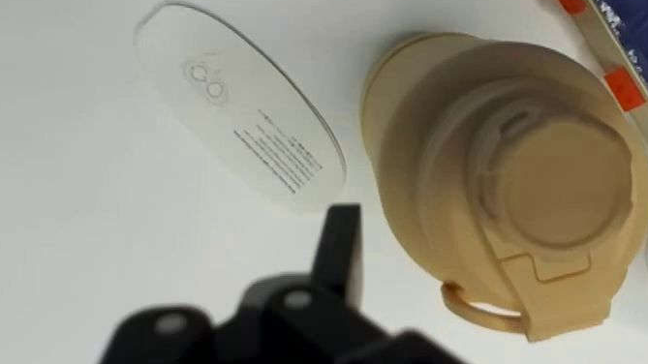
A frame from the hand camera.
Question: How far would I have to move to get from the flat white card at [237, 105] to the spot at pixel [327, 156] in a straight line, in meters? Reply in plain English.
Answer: The distance separating the flat white card at [237, 105] and the spot at pixel [327, 156] is roughly 0.062 meters.

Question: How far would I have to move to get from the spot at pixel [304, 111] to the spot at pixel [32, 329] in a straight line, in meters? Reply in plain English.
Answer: The distance separating the spot at pixel [304, 111] and the spot at pixel [32, 329] is roughly 0.218 meters.

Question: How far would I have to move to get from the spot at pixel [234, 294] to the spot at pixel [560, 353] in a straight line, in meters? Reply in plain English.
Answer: The distance separating the spot at pixel [234, 294] and the spot at pixel [560, 353] is roughly 0.219 meters.

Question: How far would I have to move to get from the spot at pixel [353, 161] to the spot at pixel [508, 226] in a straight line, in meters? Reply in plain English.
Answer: The distance separating the spot at pixel [353, 161] and the spot at pixel [508, 226] is roughly 0.267 meters.

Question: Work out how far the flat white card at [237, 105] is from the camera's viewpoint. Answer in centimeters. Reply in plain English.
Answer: The depth of the flat white card at [237, 105] is 43.1 centimeters.

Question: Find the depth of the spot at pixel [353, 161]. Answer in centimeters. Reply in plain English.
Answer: Seen from the camera, the spot at pixel [353, 161] lies at a depth of 44.1 centimeters.

